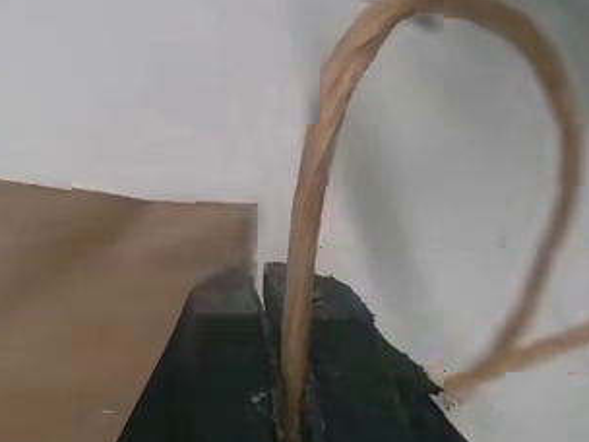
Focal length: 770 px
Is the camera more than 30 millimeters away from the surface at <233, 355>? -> Yes
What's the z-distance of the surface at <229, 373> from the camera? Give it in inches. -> 2.7 inches
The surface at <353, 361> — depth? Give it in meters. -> 0.071 meters
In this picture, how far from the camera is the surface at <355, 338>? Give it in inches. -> 2.9 inches
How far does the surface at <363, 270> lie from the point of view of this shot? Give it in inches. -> 7.8 inches
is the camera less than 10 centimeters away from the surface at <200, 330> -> Yes
